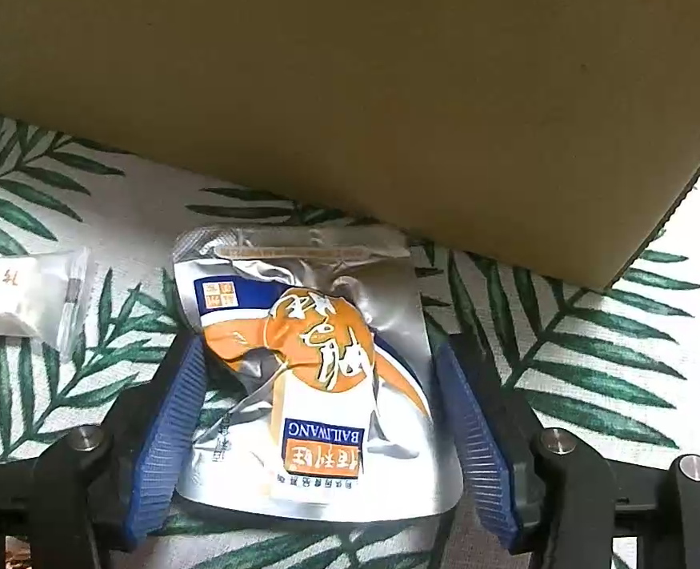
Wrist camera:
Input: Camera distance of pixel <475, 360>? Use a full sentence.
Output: From the lens, pixel <475, 360> is about 0.107 m away.
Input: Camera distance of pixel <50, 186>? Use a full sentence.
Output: From the lens, pixel <50, 186> is about 0.156 m away.
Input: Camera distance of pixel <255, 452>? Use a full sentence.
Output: From the lens, pixel <255, 452> is about 0.101 m away.
